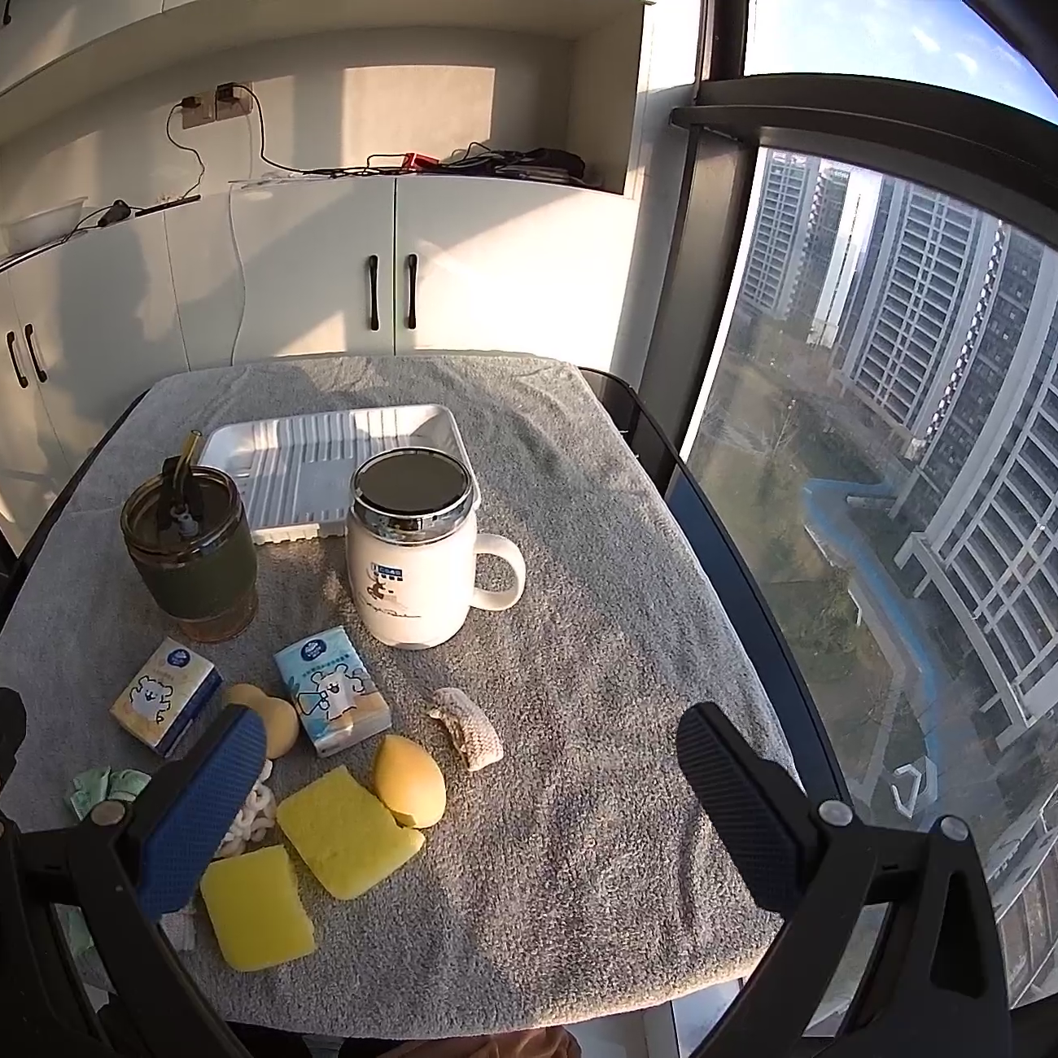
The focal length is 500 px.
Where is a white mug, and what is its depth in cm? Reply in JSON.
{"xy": [416, 541], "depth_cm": 28.9}
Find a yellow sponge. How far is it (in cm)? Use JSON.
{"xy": [347, 839], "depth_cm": 23.6}
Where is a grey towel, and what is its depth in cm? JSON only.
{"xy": [574, 887], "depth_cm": 24.1}
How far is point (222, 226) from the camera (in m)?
0.583
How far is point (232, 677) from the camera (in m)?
0.326
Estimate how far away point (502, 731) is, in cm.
31.4
